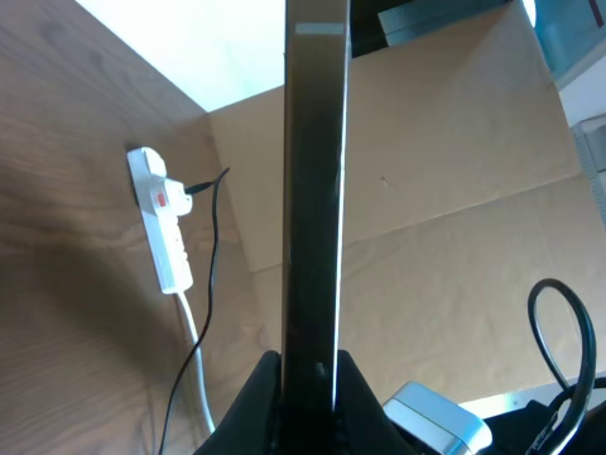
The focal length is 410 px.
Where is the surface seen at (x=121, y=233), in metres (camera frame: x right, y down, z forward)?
(-0.221, 0.007, 0.501)

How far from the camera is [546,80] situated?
0.865m

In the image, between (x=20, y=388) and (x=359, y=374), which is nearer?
(x=359, y=374)

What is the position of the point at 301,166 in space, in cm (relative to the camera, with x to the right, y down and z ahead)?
(0.0, -1.0, 6.8)

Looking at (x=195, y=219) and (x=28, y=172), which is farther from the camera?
(x=195, y=219)

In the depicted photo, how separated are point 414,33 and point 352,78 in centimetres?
18.0

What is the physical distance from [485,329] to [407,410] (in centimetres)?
80.2

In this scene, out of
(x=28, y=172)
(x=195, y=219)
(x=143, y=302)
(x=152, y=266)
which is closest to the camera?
(x=28, y=172)

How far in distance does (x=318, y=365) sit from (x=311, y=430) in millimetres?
12

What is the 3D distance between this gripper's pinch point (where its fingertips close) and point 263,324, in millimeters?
889

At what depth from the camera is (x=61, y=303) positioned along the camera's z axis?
1.225 feet

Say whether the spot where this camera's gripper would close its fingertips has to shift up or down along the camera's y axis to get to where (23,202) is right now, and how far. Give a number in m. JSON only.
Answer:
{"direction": "up", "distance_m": 0.056}

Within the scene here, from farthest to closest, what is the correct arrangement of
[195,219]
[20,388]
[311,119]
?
[195,219], [20,388], [311,119]

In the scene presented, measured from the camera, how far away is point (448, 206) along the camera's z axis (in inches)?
35.38

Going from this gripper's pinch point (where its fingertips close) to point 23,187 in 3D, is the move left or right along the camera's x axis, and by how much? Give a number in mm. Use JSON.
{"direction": "left", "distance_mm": 253}

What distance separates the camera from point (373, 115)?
3.060ft

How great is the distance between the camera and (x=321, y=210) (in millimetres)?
69

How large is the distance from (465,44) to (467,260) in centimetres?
47.5

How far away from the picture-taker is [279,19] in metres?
0.736

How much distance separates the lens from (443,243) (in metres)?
0.899

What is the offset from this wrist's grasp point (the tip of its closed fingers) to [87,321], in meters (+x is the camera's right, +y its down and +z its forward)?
(-0.210, 0.058, 0.304)

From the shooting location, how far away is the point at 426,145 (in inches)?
35.80

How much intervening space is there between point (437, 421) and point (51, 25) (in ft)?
1.865

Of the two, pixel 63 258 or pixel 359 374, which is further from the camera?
pixel 63 258

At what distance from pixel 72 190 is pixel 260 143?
59.1 centimetres

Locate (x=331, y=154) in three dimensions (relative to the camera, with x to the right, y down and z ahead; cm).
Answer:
(0.5, -1.2, 6.7)

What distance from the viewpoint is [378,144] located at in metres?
0.930
